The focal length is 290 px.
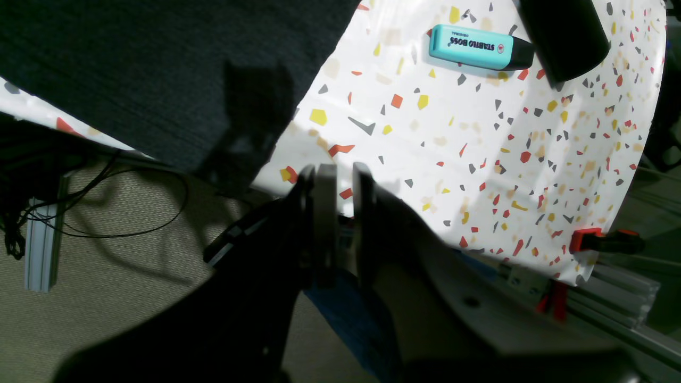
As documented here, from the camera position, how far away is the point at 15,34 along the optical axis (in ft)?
0.433

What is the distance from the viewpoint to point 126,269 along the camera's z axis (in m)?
0.816

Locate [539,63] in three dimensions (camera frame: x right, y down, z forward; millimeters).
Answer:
(198, -129, 290)

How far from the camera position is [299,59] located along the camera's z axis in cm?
19.0

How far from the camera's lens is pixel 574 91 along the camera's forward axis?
1.055 feet

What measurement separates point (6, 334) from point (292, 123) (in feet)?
3.546

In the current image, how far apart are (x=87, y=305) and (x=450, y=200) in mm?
1004

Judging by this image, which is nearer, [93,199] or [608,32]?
[608,32]

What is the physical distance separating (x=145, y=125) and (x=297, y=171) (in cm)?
9.2

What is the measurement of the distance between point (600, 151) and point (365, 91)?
34.5 cm

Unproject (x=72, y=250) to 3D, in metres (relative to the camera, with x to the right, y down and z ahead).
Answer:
(-0.702, 0.152, 0.751)

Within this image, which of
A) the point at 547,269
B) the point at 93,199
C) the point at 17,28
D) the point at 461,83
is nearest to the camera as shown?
the point at 17,28

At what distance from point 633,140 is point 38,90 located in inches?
23.35

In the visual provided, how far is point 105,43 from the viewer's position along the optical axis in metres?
0.147

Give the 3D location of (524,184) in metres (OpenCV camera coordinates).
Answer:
(0.205, -0.008, 0.325)

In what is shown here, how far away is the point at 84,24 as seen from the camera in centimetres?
14.2

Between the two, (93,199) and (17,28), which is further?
(93,199)

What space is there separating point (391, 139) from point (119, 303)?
968mm

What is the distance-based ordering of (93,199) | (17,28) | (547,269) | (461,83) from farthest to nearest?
(93,199) → (547,269) → (461,83) → (17,28)

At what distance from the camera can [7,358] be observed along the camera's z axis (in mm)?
749

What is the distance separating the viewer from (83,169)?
72.1cm

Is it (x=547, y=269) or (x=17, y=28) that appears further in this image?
(x=547, y=269)

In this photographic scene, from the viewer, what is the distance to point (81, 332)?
2.644 ft
